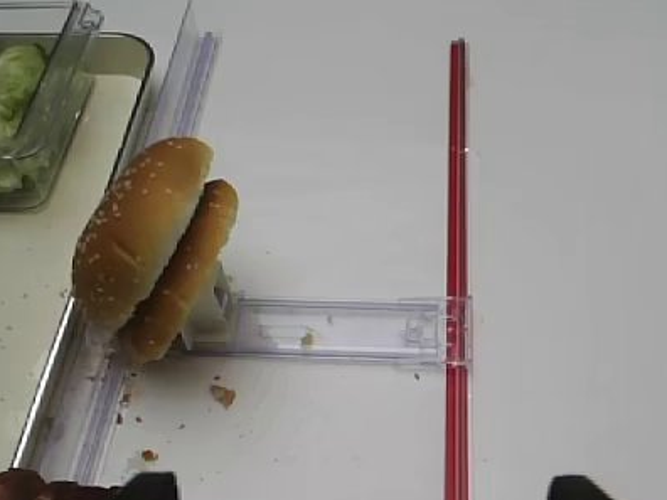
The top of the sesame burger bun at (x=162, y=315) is 7.8 cm above the table.
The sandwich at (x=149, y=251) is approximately 5.4 cm in width.
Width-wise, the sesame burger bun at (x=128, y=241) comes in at 3.3 cm.
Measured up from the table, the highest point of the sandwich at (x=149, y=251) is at 10.2 cm.
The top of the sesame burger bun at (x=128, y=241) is 10.2 cm above the table.
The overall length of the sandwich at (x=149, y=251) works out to 8.4 cm.
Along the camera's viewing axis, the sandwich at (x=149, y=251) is 31.6 cm out.
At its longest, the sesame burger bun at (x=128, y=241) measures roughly 8.4 cm.
